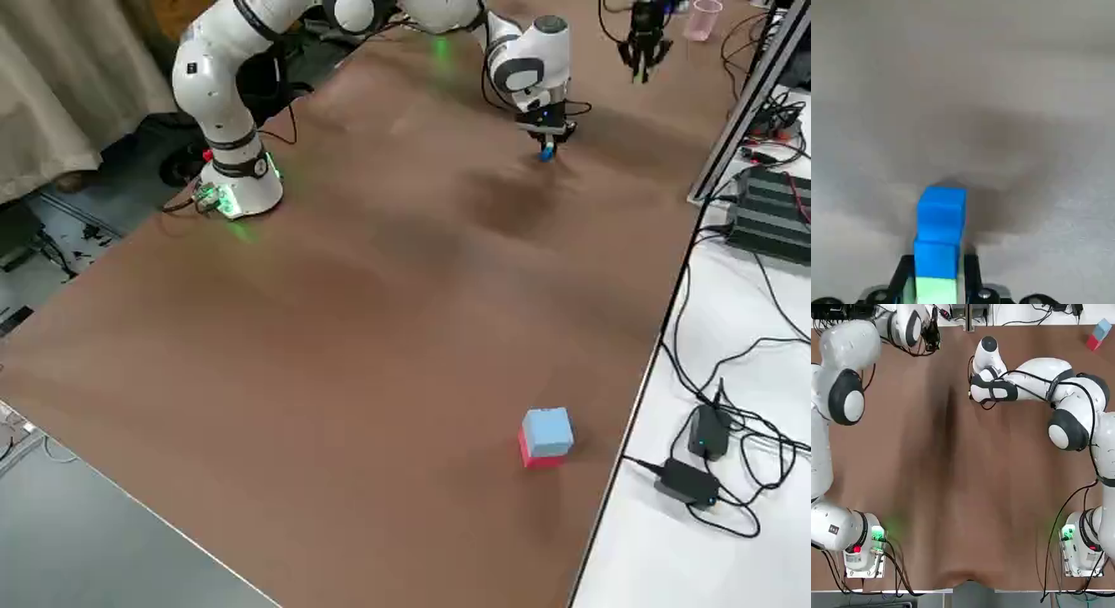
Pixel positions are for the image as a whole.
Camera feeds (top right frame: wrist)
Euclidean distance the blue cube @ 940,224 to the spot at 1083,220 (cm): 7.0
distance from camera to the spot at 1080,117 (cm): 12.9
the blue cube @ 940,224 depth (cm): 12.7
